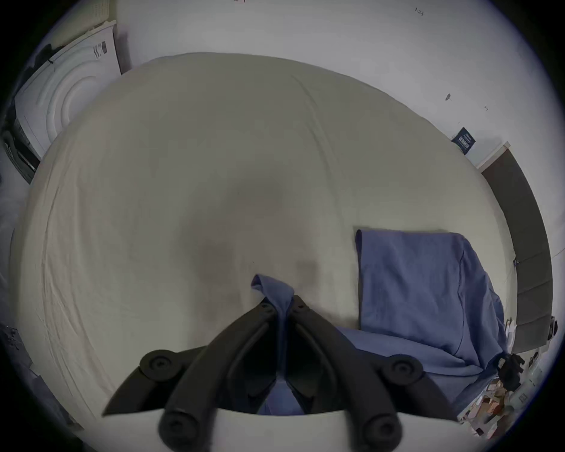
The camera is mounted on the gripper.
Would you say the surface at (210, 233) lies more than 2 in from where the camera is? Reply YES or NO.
YES
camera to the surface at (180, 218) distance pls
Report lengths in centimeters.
13.8 cm
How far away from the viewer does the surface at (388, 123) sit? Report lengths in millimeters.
313 mm
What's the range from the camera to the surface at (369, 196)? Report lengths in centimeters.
19.1 cm
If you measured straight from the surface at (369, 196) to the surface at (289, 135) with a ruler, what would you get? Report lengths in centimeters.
13.0 cm
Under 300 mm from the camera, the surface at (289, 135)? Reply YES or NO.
YES
